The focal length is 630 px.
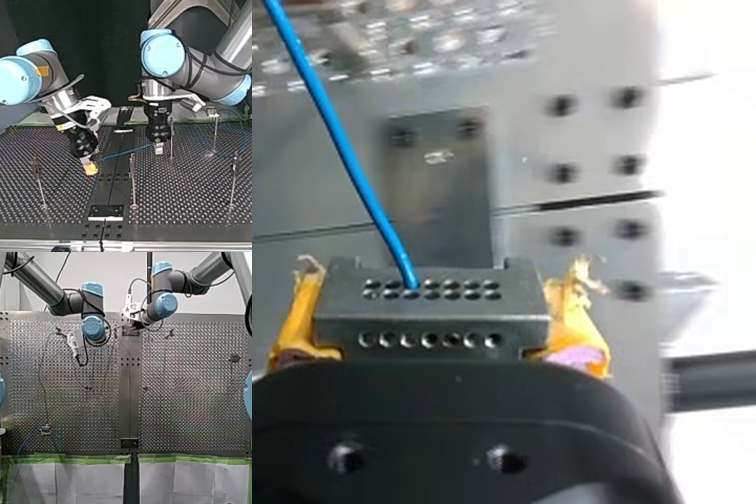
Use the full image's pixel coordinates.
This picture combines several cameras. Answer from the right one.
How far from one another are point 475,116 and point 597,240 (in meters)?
0.083

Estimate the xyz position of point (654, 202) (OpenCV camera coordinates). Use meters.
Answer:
(0.070, -0.023, 0.306)

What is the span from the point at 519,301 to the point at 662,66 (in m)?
0.231

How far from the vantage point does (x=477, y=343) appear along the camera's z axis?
119 millimetres

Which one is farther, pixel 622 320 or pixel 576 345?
pixel 622 320

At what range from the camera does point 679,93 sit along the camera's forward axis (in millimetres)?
322

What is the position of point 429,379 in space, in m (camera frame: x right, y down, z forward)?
(-0.010, 0.017, 0.084)

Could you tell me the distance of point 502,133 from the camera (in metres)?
0.297

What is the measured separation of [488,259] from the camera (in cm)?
30.2

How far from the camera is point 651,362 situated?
319 millimetres

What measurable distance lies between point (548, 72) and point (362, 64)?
0.284 feet

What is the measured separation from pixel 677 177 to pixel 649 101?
2.15 inches

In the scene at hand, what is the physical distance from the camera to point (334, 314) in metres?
0.113

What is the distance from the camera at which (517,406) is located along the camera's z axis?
0.081 m

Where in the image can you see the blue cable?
(345, 147)

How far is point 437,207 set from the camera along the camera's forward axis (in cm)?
29.7

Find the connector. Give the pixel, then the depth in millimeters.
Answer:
(427,284), 124 millimeters

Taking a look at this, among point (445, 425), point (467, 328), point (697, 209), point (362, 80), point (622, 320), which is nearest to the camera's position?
point (445, 425)

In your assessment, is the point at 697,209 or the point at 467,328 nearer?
the point at 467,328
